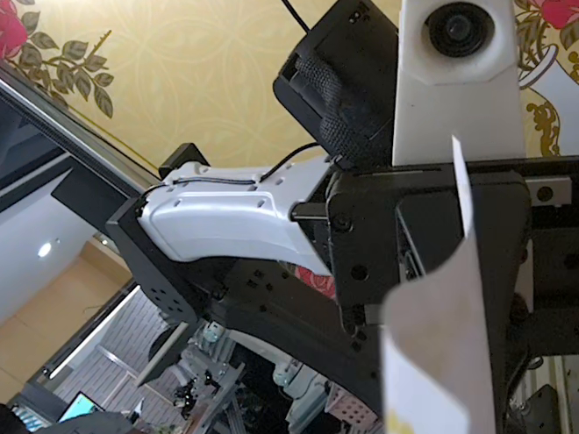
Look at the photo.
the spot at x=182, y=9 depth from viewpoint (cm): 70.1
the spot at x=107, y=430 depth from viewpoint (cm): 220.2
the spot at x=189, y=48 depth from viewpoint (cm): 71.7
